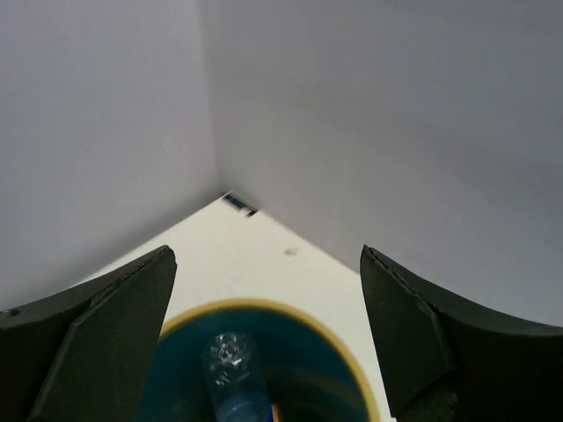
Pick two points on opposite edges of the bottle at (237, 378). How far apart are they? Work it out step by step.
Real span ~ 6.5 cm
Opposite edges: (208, 386), (262, 373)
Span in the image = sqrt((262 - 208)**2 + (386 - 373)**2) = 56 px
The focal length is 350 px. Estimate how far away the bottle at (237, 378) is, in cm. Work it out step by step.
Distance = focal length * real span / span in the image = 350 * 6.5 / 56 = 40.6 cm
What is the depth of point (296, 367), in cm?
40.8
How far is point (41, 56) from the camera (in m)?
0.531
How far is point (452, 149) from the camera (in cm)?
48.3
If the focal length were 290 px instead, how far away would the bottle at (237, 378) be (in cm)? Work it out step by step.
Distance = focal length * real span / span in the image = 290 * 6.5 / 56 = 33.7 cm
